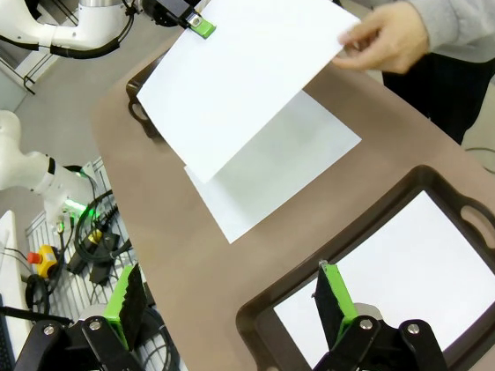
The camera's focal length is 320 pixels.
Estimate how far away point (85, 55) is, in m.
0.59
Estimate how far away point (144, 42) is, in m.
2.78
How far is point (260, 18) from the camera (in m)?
0.40
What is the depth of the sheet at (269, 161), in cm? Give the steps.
Physical size ≈ 29.4 cm
Endpoints: (207, 206), (333, 116)
Size in the image = √((333 − 207)² + (206 − 116)²) = 155 px
Depth = focal length × physical size ÷ size in the image = 320 × 29.4 ÷ 155 = 60.7 cm
